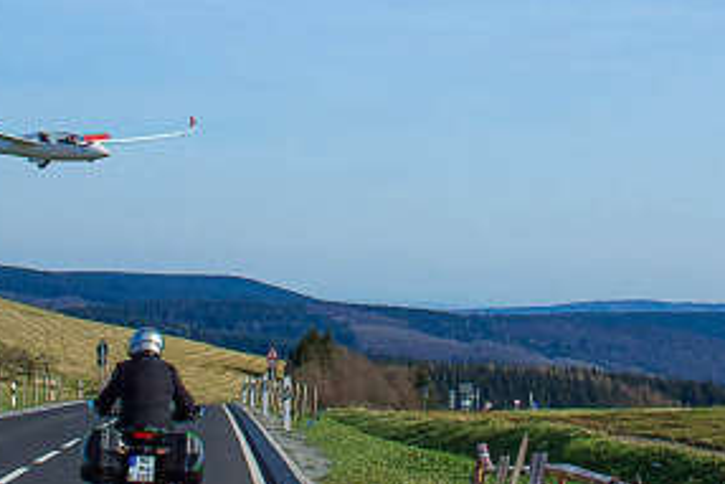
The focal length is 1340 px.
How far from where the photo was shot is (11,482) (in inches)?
703

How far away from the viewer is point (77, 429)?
3357 centimetres

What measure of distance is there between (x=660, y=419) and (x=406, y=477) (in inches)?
1035

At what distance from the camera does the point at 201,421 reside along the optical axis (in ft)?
135

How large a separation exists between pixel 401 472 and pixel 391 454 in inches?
205

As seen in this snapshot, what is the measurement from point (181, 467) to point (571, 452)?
61.3 feet

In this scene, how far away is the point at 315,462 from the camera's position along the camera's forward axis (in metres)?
22.6

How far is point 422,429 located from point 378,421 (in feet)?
23.8

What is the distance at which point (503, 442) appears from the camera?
36.3 meters

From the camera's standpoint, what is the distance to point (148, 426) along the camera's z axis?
1194 centimetres

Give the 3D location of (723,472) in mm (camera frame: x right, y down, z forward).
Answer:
(5805, 3701, 22341)

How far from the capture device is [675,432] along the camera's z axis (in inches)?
1467

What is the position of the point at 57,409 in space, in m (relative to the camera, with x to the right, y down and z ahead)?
(-11.69, 6.40, 51.11)

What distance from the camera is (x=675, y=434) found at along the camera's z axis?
3657 centimetres

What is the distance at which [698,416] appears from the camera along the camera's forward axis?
45.4m

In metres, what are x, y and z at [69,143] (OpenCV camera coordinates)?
(-8.10, -2.72, 36.55)
